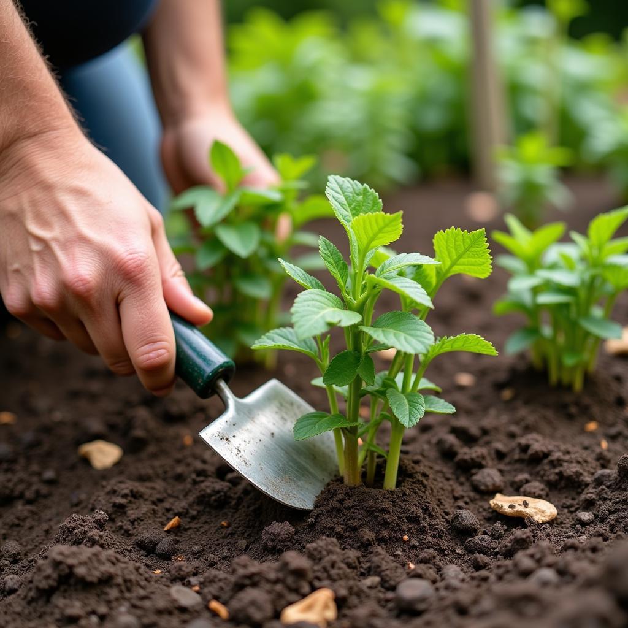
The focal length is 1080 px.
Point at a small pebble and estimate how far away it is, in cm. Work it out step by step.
Position in the image: (414, 595)
Opposite edges: (395, 603), (433, 587)
Size in pixels = √((433 - 395)² + (603 - 587)²) = 41 px
True size ≈ 2.1 cm
Depth = focal length × true size / size in pixels = 1080 × 2.1 / 41 = 55.3 cm
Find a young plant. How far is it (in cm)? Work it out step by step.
Position in the image: (376, 332)
Opposite edges: (356, 482), (376, 193)
Size in pixels = √((376 - 356)² + (482 - 193)²) = 290 px
True size ≈ 16.1 cm
Depth = focal length × true size / size in pixels = 1080 × 16.1 / 290 = 60.0 cm
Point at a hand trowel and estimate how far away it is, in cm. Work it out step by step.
Position in the image: (256, 425)
Opposite edges: (173, 314), (317, 493)
Size in pixels = √((317 - 173)² + (493 - 314)²) = 230 px
True size ≈ 14.0 cm
Depth = focal length × true size / size in pixels = 1080 × 14.0 / 230 = 65.7 cm
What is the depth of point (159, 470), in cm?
71.2
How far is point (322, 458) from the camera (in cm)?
66.3
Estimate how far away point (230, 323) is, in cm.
80.3
